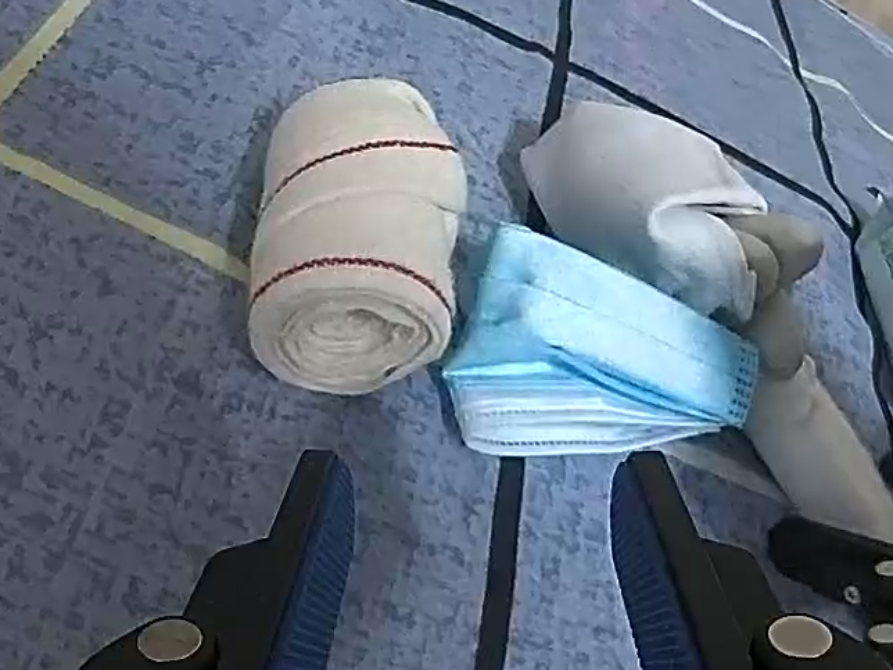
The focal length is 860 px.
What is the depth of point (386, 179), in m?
0.191
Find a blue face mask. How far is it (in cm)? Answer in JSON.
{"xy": [576, 358], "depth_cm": 20.5}
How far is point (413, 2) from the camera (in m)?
0.318
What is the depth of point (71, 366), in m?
0.169
